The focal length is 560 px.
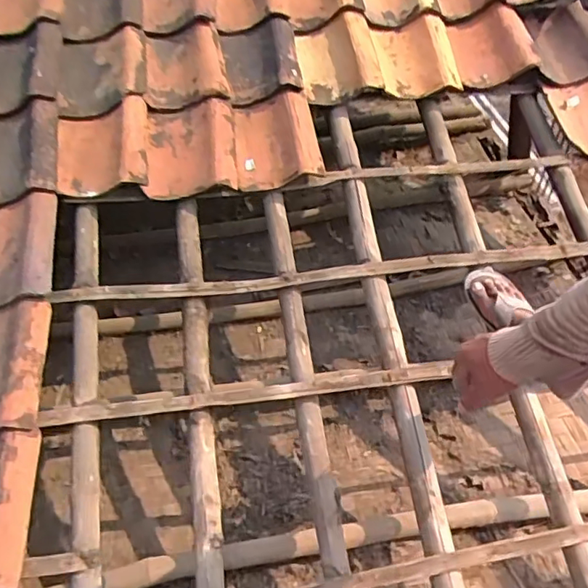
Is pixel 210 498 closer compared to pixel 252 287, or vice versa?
pixel 210 498

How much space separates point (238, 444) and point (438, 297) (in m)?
0.784

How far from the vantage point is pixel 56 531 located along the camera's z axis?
1.320 metres

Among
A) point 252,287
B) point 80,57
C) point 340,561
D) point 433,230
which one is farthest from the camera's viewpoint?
point 433,230

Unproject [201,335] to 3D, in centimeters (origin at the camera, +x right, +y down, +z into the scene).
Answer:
(-19.2, 8.7, 116.2)

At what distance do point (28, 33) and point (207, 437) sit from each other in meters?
1.057

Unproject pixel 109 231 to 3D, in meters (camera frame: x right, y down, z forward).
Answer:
(-0.626, -0.211, 1.906)

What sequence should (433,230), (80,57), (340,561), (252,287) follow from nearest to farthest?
(340,561)
(252,287)
(80,57)
(433,230)

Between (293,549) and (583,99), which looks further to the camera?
(583,99)

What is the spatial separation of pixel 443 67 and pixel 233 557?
1276 millimetres

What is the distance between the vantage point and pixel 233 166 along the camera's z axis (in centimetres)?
129.7

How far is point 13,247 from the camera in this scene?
3.777 ft

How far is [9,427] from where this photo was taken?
0.982 m

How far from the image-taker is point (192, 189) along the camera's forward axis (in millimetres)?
1265

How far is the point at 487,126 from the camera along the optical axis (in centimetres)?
238.3

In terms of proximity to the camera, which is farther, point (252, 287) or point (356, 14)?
point (356, 14)

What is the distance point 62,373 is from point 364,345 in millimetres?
897

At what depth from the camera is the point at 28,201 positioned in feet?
3.901

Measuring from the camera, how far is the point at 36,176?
1184mm

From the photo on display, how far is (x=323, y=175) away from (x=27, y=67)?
74.2 cm

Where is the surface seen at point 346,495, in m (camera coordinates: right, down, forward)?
(0.128, 0.489, 1.362)

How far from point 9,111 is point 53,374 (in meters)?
0.726

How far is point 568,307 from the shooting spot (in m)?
0.533
